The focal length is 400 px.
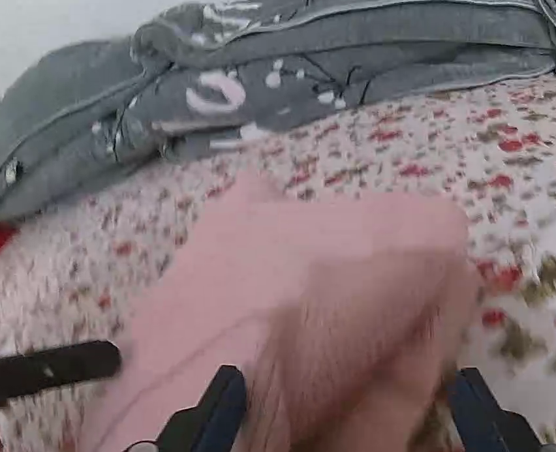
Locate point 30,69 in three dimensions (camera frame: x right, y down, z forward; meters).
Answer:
(-0.625, -0.396, 0.807)

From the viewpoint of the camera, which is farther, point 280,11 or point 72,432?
point 280,11

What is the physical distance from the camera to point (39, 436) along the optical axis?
282 millimetres

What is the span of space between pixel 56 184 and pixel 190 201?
0.430m

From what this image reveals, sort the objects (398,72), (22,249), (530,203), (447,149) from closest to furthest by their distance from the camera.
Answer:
(530,203) < (447,149) < (398,72) < (22,249)

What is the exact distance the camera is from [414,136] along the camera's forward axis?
40.0 centimetres

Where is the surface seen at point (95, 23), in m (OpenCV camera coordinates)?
(-0.500, -0.537, 0.892)

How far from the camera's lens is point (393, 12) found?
0.427m

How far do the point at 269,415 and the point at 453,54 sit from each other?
48.2cm

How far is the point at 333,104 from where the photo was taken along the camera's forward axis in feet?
1.702

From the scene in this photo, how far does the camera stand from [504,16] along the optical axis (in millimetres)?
377

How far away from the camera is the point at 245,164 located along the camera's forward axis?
1.753 feet

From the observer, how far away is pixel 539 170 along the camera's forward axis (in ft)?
0.886

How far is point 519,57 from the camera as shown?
406 millimetres

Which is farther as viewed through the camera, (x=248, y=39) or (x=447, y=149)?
(x=248, y=39)

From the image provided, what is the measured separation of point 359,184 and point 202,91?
0.327m

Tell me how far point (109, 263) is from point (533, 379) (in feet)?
1.543

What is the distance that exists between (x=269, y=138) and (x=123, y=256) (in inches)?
9.99

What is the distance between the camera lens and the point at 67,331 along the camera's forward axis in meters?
0.394

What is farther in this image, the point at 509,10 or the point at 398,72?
the point at 398,72

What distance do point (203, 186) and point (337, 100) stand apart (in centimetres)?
21.0

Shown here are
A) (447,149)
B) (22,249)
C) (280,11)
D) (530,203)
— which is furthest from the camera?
(22,249)

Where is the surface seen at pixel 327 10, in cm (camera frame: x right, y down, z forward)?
(5.2, -28.4, 47.2)
